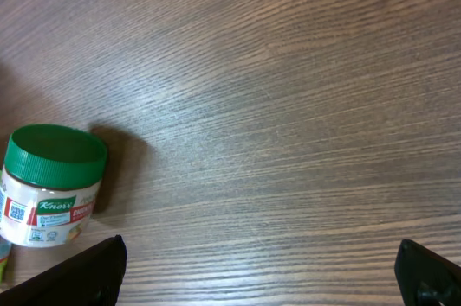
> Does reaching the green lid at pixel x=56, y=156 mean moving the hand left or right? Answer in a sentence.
For alignment with the green lid at pixel x=56, y=156, the direction of travel is left.
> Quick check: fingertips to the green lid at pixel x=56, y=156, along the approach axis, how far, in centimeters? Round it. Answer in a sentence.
Only counting the approach direction, the green lid at pixel x=56, y=156 is forward of the fingertip plane by 11 centimeters.
